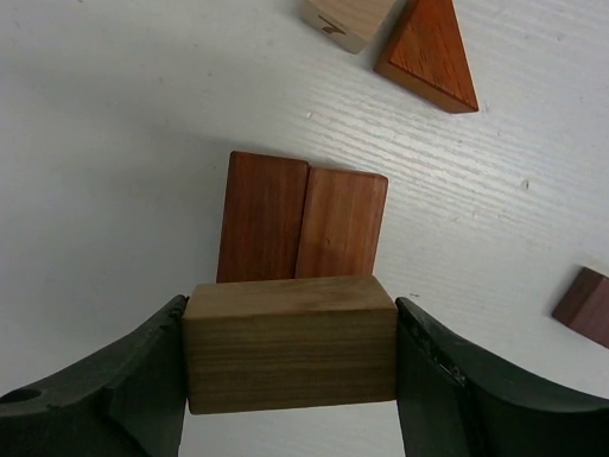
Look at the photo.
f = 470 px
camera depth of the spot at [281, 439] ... 24.0cm
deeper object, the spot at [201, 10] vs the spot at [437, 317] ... the spot at [437, 317]
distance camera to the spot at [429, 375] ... 10.3cm
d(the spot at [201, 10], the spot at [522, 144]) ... 15.4cm
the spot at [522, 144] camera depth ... 21.4cm
